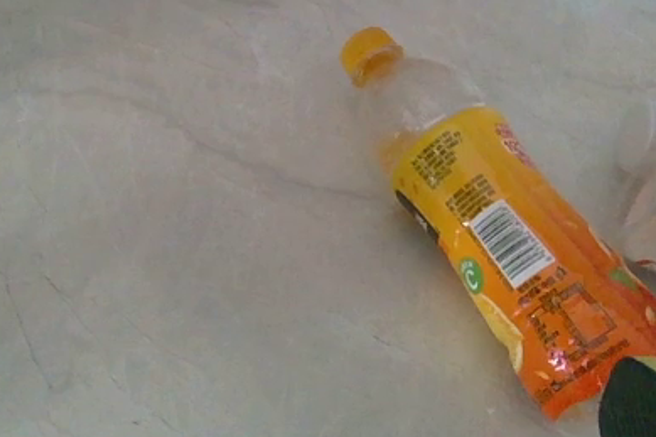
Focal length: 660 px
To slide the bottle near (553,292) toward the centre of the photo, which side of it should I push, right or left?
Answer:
right
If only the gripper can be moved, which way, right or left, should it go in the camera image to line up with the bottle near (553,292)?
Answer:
right
